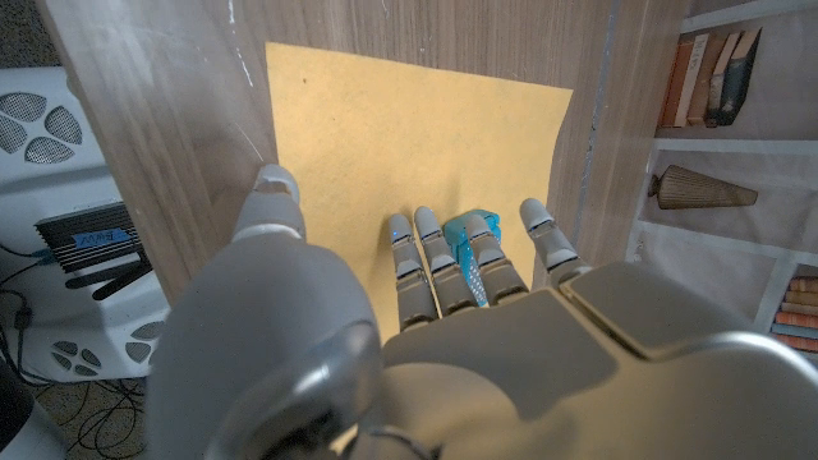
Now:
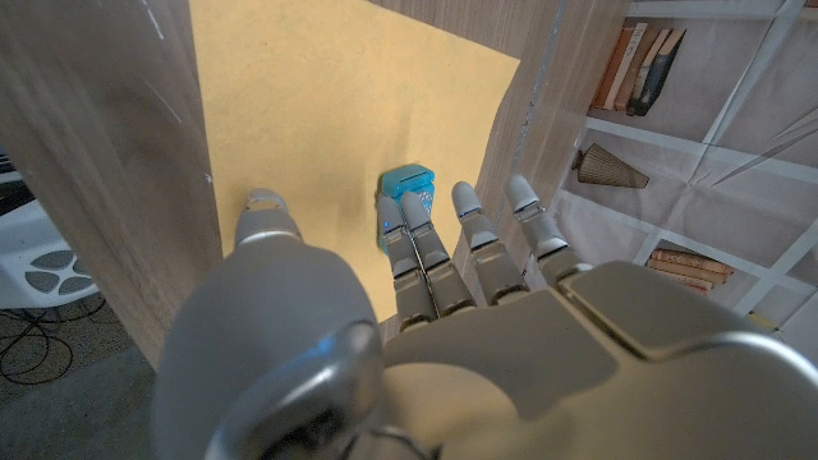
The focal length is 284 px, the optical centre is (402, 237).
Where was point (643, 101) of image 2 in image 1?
[725, 110]
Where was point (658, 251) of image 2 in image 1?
[799, 280]
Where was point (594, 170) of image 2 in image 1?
[679, 193]
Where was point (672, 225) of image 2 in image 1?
[811, 244]
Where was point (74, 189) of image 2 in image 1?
[171, 226]
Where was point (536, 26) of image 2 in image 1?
[586, 50]
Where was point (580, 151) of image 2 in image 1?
[655, 175]
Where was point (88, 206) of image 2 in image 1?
[180, 243]
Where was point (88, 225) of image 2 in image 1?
[179, 262]
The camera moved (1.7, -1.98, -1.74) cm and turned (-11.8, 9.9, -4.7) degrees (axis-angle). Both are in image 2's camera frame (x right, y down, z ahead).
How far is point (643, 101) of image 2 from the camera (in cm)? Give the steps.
Same point in image 1: (725, 110)
Lens distortion: small, but non-square pixels can throw off triangulation
Estimated depth ≈ 50.0 cm
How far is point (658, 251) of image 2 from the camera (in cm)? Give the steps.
Same point in image 1: (799, 280)
Lens distortion: small
With the camera's turn undone = (799, 280) rotated by (11.8, -9.9, 4.7) degrees = (675, 243)
Parallax in x = 675 − 658 = 17 px
Pixels from centre = 675 − 402 = 273 px
Depth = (focal length × move right − pixels from centre × move ahead) ÷ parallax = (284 × 1.7 − 273 × (-1.74)) ÷ 17 = (482.8 − (-475.02)) ÷ 17 = 957.82 ÷ 17 = 56.3 cm
